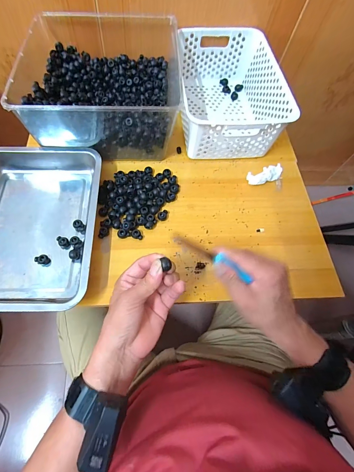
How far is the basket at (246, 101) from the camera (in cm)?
55.6
